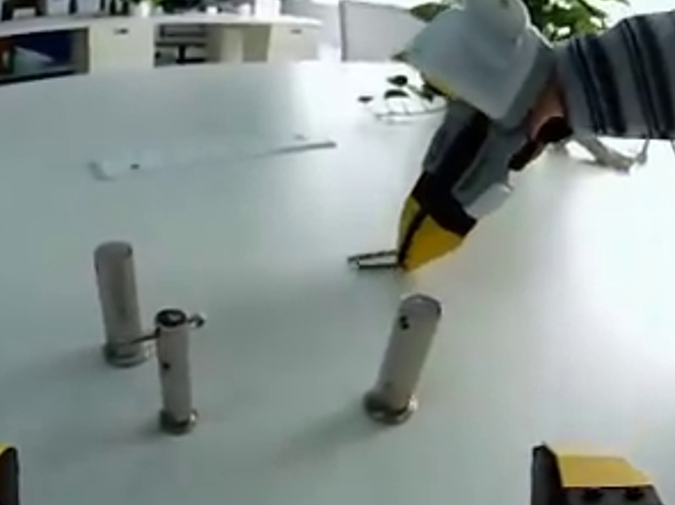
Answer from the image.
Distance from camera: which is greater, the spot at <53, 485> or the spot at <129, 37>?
The farther one is the spot at <129, 37>.
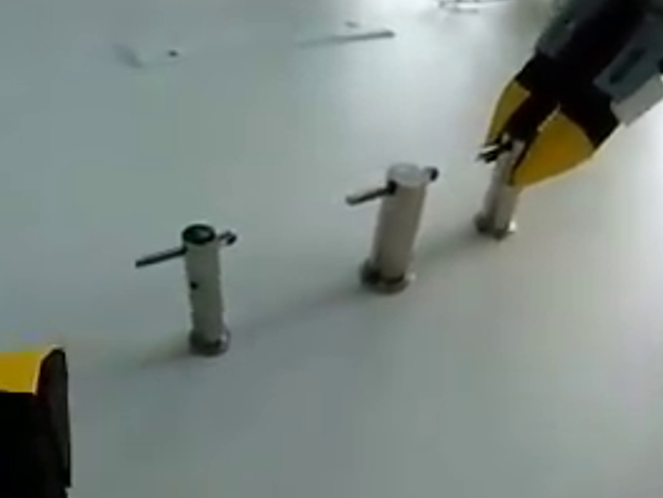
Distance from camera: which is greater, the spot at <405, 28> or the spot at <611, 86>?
The farther one is the spot at <405, 28>.
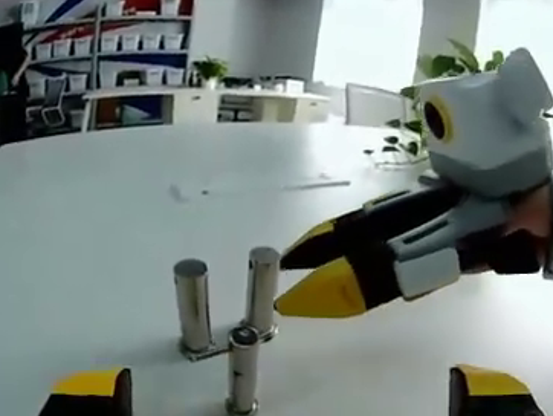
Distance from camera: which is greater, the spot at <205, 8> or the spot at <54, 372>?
The farther one is the spot at <205, 8>.
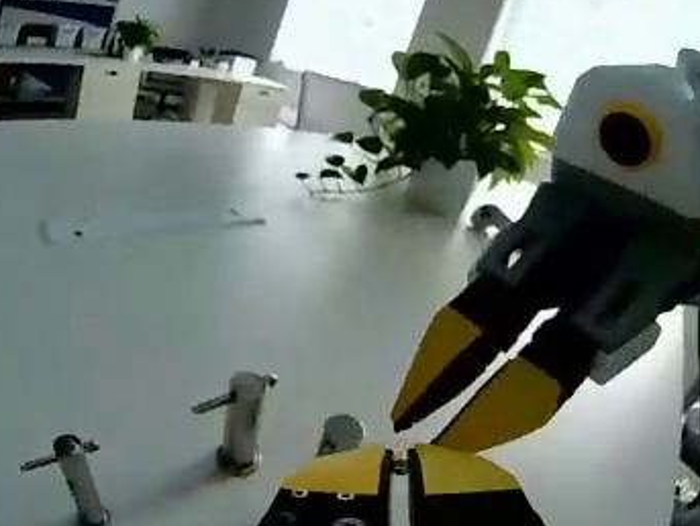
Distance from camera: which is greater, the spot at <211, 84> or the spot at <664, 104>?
The farther one is the spot at <211, 84>.
